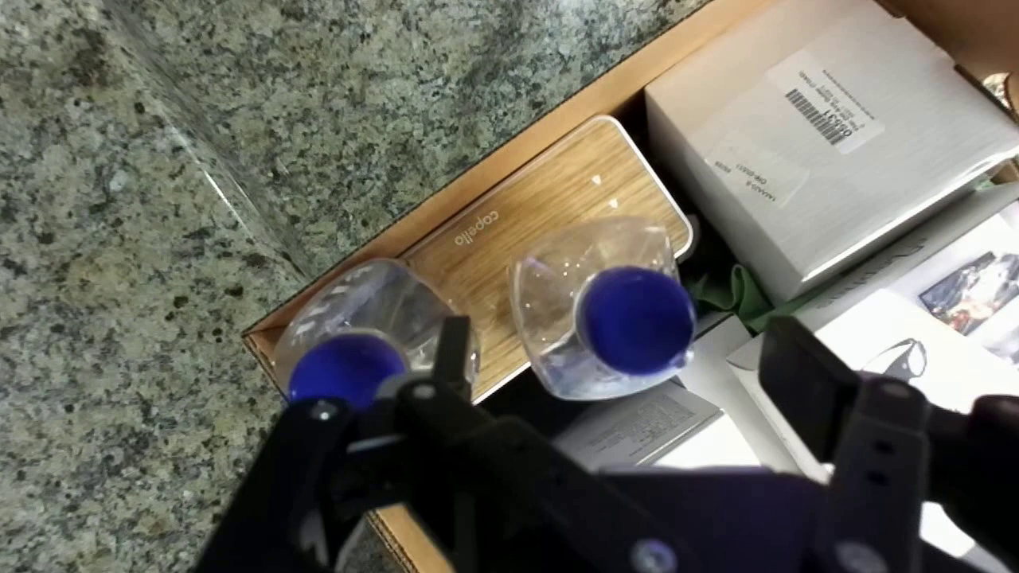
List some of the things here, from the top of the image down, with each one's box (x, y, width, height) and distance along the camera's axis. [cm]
- white box: [645, 0, 374, 303]; 31.8 cm
- cardboard box: [244, 0, 775, 573]; 30.8 cm
- white box: [728, 184, 291, 373]; 29.2 cm
- cardboard box: [728, 184, 291, 296]; 29.3 cm
- green cloth: [683, 263, 146, 71]; 36.0 cm
- cardboard box: [729, 290, 290, 281]; 28.8 cm
- gray box: [554, 380, 167, 90]; 32.7 cm

